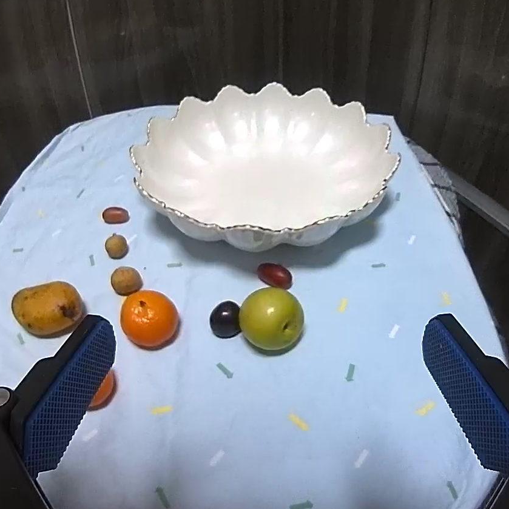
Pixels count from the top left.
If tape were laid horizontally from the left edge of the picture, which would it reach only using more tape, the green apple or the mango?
the green apple
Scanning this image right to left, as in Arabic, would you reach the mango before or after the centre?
after
